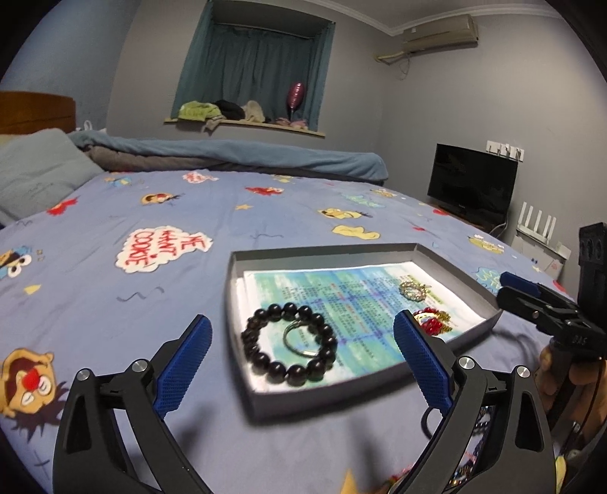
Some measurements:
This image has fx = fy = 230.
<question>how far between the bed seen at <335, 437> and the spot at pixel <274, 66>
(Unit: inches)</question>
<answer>126.1</answer>
